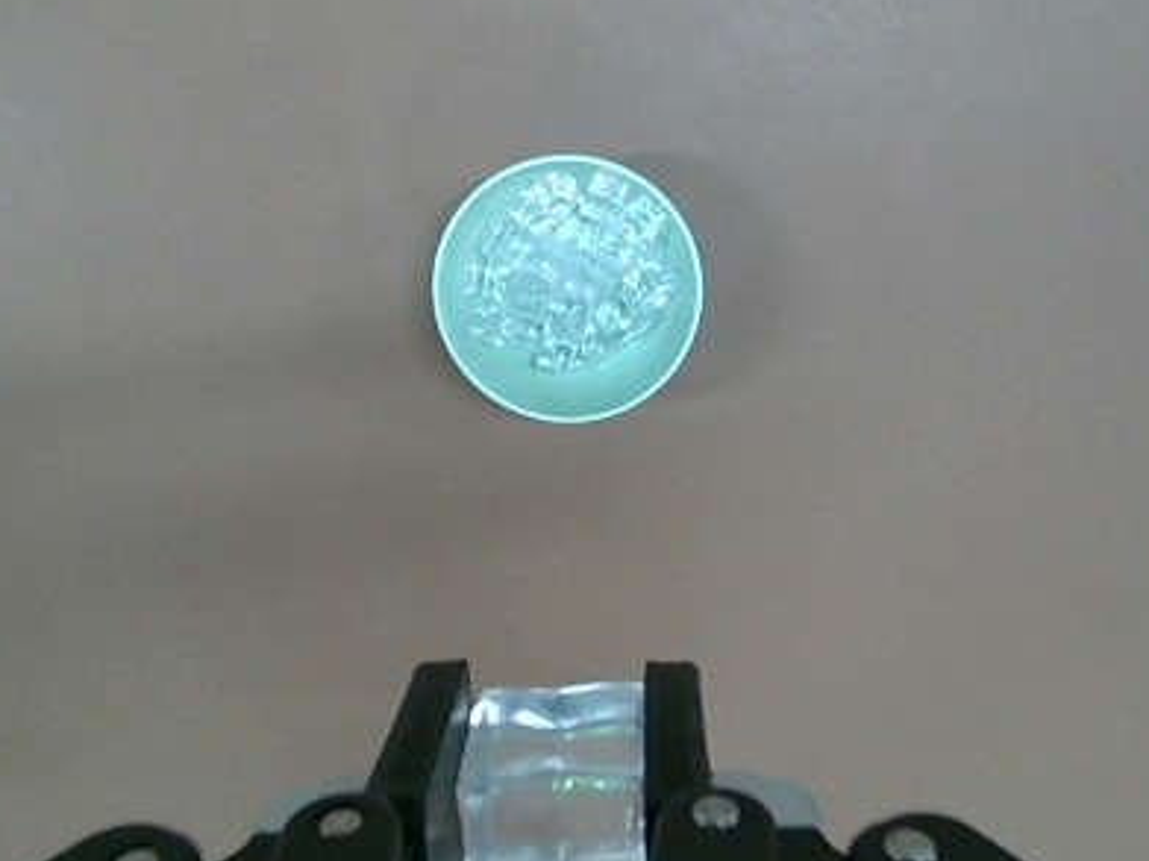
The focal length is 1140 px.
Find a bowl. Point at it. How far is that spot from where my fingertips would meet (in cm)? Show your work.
Where the fingertips would meet: pixel (554, 724), depth ≈ 16.4 cm
Bowl: pixel (454, 307), depth ≈ 58.2 cm
Forward = object depth - fingertip depth = 58.2 - 16.4 = 41.8 cm
Right of the fingertips ≈ -7.9 cm
Down from the fingertips ≈ -6.1 cm
Total distance = sqrt(forward^2 + right^2 + down^2) = sqrt(41.8^2 + (-7.9)^2 + (-6.1)^2) = 43.0 cm
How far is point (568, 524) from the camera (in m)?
0.64
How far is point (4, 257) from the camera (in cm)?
61.8
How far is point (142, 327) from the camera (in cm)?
62.3
